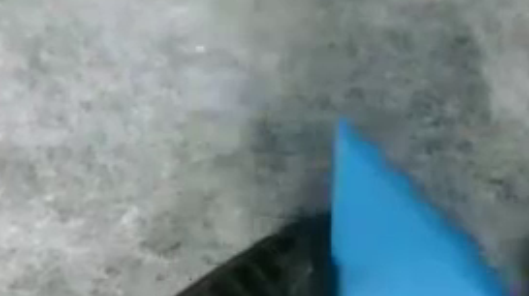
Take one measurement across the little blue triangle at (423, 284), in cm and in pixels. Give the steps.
True size ≈ 2.4 cm
Edge pixels: (334, 281), (507, 288)
Size in the image = sqrt((507 - 334)^2 + (288 - 281)^2) = 173 px
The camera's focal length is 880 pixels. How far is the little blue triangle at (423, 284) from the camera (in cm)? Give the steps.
Depth = focal length * true size / size in the image = 880 * 2.4 / 173 = 12.2 cm
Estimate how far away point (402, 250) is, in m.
0.120
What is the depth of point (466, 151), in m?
0.117
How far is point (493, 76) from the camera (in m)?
0.113
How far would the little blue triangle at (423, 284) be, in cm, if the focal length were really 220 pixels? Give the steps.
Depth = focal length * true size / size in the image = 220 * 2.4 / 173 = 3.1 cm
